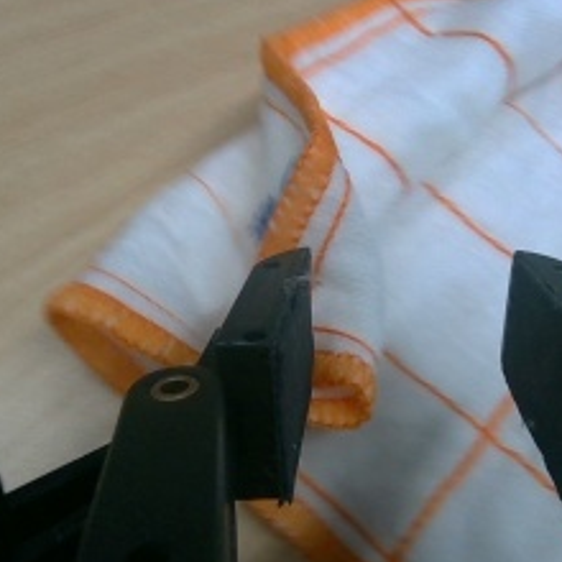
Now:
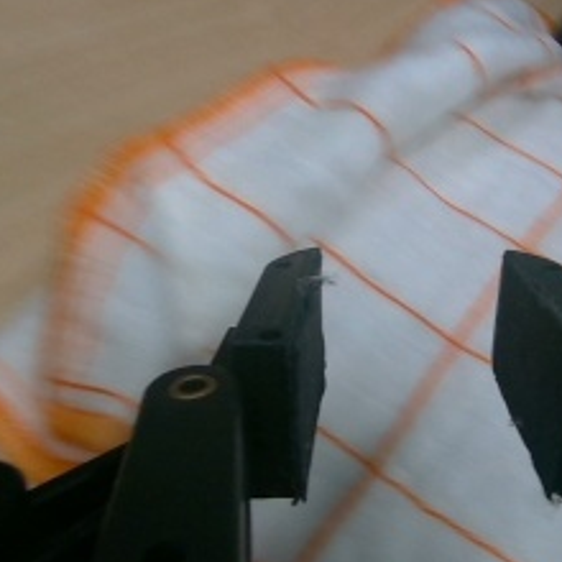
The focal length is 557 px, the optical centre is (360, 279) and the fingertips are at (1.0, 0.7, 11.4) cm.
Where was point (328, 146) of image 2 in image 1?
[452, 79]
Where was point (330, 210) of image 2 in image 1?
[449, 152]
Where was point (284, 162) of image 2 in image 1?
[406, 93]
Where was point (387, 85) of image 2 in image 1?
[520, 14]
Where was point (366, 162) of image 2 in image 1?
[491, 99]
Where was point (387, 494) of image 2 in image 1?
[502, 463]
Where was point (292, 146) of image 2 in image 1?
[412, 77]
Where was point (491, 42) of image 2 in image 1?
out of view
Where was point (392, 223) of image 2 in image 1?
[507, 171]
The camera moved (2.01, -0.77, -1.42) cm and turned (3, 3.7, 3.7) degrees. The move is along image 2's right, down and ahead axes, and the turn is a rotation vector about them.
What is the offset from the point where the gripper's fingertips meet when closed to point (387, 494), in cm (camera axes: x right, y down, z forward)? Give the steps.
In image 1: (502, 463)
Lens distortion: small
With the camera's turn undone = (502, 463) rotated by (-3, -3.7, -3.7) degrees = (479, 484)
Parallax in x = 479 − 387 = 92 px
Pixels from centre = 479 − 360 = 119 px
Depth = (focal length × move right − pixels from centre × move ahead) ÷ parallax = (557 × 2.01 − 119 × (-1.42)) ÷ 92 = (1119.57 − (-168.98)) ÷ 92 = 1288.55 ÷ 92 = 14.0 cm
Right of the camera = (x − centre x) × depth ÷ focal length = (387 − 360) × 14.0 ÷ 557 = 0.7 cm
Down from the camera = (y − centre y) × depth ÷ focal length = (494 − 279) × 14.0 ÷ 557 = 5.4 cm
Offset = (right, down, depth) − fingertips = (0.7, 5.4, 14.0) − (1.0, 0.7, 11.4) = (-0.3, 4.7, 2.6) cm
Would closing now pinch that exact spot? no
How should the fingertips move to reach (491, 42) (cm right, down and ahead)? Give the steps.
In image 1: out of view, so can't triangulate
Estimated depth ≈ 21.4 cm
Right of the camera = (x − centre x) × depth ÷ focal length = (491 − 360) × 21.4 ÷ 557 = 5.0 cm
Down from the camera = (y − centre y) × depth ÷ focal length = (42 − 279) × 21.4 ÷ 557 = -9.1 cm
Offset = (right, down, depth) − fingertips = (5.0, -9.1, 21.4) − (1.0, 0.7, 11.4) = (4.0, -9.8, 10.0) cm
Would closing now pinch that exact spot? no
